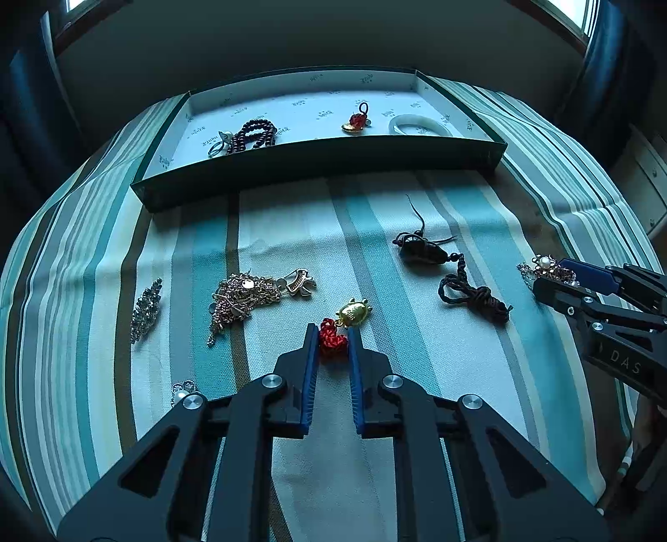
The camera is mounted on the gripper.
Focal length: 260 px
### Which is further off, the red-and-gold charm at (357, 123) or the surface at (504, 123)? Tell me briefly.
That would be the surface at (504, 123).

### Estimate the distance from the camera to the gold turtle charm at (353, 313). (in cm) Use a full sentence.
The camera is 13.1 centimeters from the gold turtle charm at (353, 313).

### Give me the direct distance from the gold turtle charm at (353, 313) to the surface at (525, 283). (in cm) Tell me briefly.
I'd say 12.9 centimeters.

### Which is farther away in this picture, the dark green box at (317, 161) or the crystal brooch at (146, 309)? Tell me briefly.
The dark green box sits farther back.

